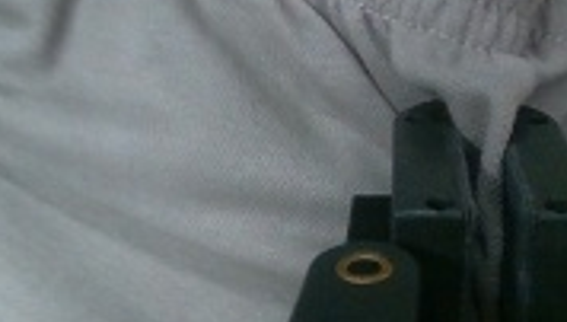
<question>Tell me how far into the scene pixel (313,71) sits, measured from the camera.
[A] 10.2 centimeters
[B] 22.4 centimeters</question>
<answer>A</answer>
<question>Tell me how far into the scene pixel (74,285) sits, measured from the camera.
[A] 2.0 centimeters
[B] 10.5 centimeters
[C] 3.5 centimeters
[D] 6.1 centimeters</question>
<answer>B</answer>
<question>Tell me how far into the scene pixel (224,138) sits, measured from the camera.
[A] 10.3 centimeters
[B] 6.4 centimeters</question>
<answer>A</answer>
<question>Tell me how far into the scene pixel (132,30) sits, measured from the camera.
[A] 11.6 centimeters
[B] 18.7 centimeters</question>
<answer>A</answer>
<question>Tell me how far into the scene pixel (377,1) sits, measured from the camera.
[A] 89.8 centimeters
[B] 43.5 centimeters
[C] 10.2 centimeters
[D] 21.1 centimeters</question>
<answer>C</answer>
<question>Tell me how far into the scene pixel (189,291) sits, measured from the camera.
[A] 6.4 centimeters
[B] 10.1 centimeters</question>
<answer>B</answer>
